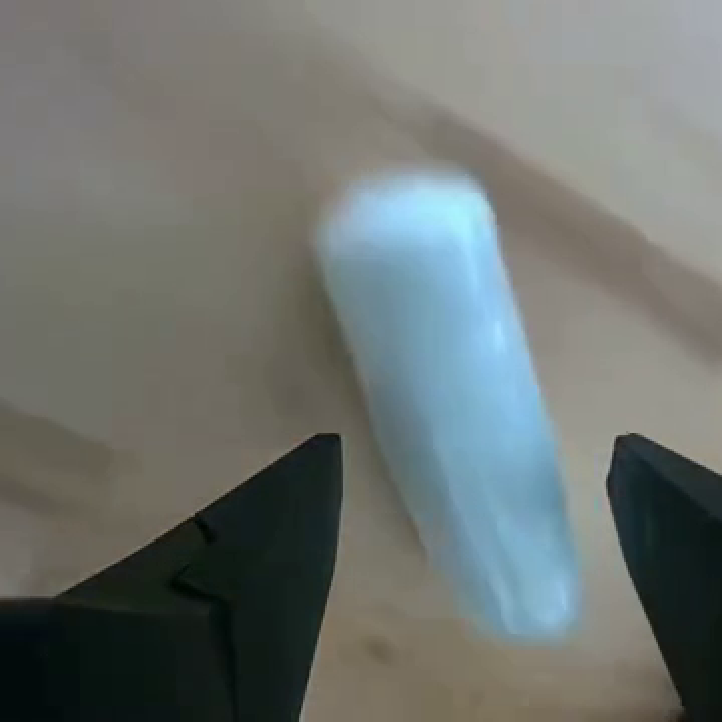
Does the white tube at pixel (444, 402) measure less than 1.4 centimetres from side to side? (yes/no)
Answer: no
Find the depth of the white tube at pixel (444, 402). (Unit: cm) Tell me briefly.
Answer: Its depth is about 11.1 centimetres.
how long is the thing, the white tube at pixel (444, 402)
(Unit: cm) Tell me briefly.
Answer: It's about 8.7 centimetres long.
